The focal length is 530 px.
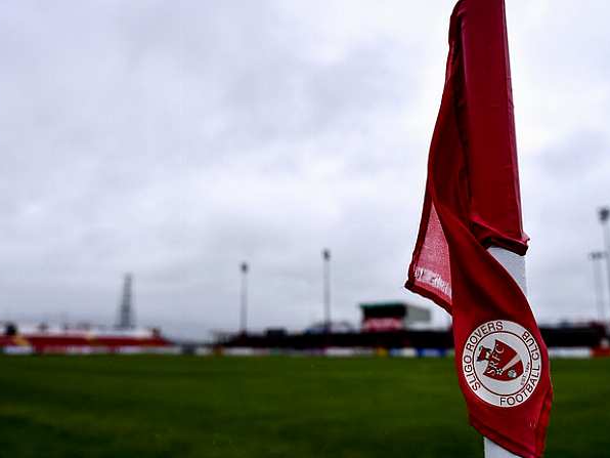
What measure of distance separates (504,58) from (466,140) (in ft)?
1.99

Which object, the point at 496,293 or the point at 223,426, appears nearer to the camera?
the point at 496,293

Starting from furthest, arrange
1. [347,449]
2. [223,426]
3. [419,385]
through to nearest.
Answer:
[419,385], [223,426], [347,449]

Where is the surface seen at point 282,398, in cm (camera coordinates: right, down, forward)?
(-68, 530, 1665)

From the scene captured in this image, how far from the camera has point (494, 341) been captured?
3346 mm

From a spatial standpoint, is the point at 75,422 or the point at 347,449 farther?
the point at 75,422

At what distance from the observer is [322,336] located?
79139mm

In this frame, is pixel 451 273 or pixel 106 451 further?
pixel 106 451

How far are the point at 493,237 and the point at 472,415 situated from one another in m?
1.15

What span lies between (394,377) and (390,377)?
0.19 meters

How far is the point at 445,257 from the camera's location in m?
3.99

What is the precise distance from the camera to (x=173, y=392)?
719 inches

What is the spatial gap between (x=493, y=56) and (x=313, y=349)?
236 feet

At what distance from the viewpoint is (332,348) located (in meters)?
69.0

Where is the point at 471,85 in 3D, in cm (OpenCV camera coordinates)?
(116, -100, 364)

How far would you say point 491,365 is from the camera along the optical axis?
335cm

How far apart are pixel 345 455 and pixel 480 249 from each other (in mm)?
6305

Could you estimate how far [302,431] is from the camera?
1068cm

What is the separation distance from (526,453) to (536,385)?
41cm

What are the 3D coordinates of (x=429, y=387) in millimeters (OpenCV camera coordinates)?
(4542, 5783, 19136)

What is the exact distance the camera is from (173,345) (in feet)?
262

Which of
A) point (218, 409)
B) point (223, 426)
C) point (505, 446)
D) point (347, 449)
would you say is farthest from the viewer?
point (218, 409)

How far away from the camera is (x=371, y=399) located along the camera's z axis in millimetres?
16245
